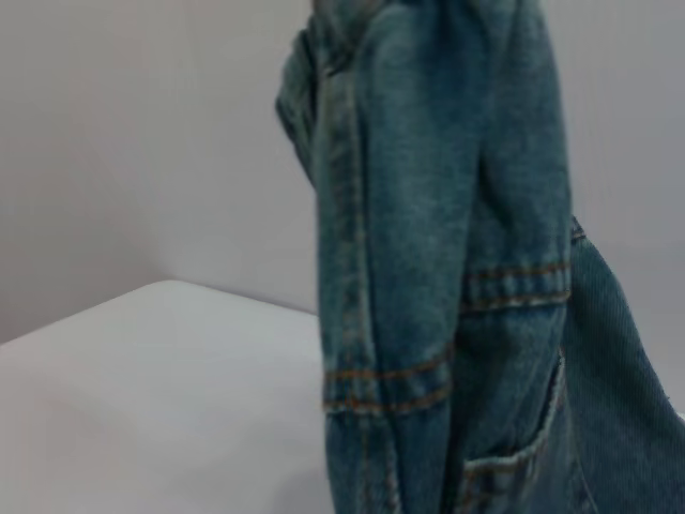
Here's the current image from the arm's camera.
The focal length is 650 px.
Q1. Find the distance between the surface at (19, 482) and the surface at (115, 402).
A1. About 9.1 centimeters.

Q2. what is distance of the surface at (596, 95) to the camera
A2. About 33.5 centimeters.

Q3. Depth of the surface at (19, 482) from the viewer?
A3. About 40.4 centimeters.

Q4. From where the camera sits, does the surface at (225, 283) lie nearer than the surface at (115, 402)? (yes/no)
A4. No.

Q5. Guess how far the surface at (117, 131) is from the lens.
A5. About 65.1 centimeters.

Q6. Q: distance between the surface at (225, 283) and the surface at (108, 53)?
A6. About 24.2 centimeters.

Q7. Work out how far the surface at (596, 95) is from the surface at (117, 131).
A7. About 48.0 centimeters.

